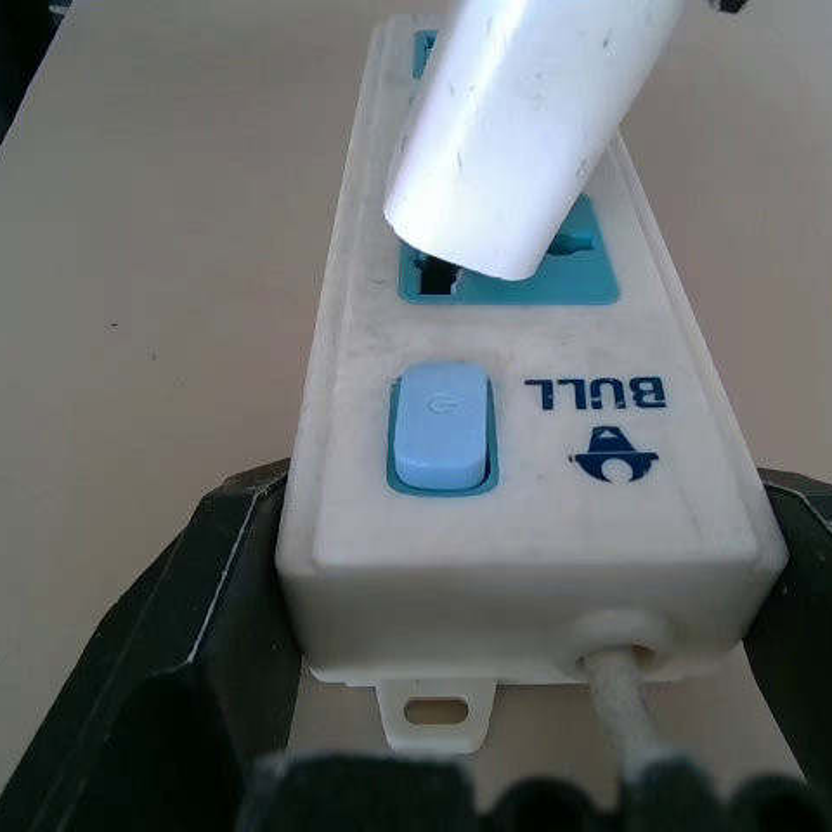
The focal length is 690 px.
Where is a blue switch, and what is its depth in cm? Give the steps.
Position in the image: (439, 442)
Endpoints: (394, 427), (487, 427)
Size in the image = 487 − 394 = 93 px
Physical size ≈ 1.0 cm
Depth = focal length × physical size / size in the image = 690 × 1.0 / 93 = 7.4 cm
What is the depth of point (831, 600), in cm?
6.8
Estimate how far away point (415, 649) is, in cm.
7.9
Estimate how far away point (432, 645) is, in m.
0.08
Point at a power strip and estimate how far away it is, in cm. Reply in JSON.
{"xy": [609, 520], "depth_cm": 7.3}
